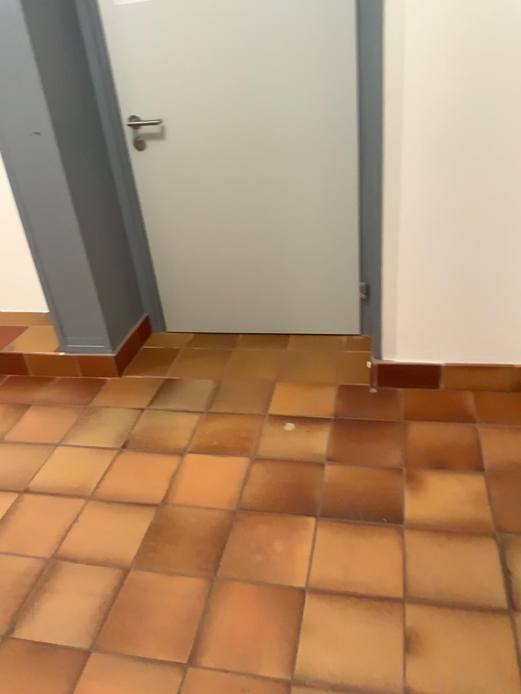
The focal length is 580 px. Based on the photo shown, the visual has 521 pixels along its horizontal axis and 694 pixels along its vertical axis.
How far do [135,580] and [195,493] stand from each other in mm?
354

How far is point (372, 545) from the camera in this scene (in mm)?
1646

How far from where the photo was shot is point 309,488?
1.87 meters

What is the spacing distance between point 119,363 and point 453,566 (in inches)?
64.8

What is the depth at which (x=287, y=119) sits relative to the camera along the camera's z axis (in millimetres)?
2268

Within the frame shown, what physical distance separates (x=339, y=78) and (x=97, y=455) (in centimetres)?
166

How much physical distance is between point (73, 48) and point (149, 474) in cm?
162

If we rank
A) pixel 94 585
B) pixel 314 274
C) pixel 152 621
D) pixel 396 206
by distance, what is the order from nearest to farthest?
1. pixel 152 621
2. pixel 94 585
3. pixel 396 206
4. pixel 314 274

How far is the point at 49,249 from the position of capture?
2348 mm

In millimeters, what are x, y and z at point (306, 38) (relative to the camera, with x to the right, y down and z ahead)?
(173, -1105, 2117)

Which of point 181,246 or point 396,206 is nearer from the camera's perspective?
point 396,206

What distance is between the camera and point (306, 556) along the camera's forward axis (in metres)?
1.64

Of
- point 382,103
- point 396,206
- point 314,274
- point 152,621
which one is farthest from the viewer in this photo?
point 314,274

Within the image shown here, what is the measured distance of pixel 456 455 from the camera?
1.93 m

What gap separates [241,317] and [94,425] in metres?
0.87

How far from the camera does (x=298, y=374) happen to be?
2.45m

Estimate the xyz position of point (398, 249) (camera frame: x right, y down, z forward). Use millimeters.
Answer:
(491, -317, 2035)

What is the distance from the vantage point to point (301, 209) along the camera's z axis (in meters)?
2.44

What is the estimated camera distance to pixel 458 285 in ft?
6.75

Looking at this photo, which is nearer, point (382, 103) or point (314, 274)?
point (382, 103)

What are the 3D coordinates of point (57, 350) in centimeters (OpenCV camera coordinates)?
(-93, 5, 265)

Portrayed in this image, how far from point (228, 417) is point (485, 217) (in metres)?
1.17

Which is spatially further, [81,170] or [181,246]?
[181,246]
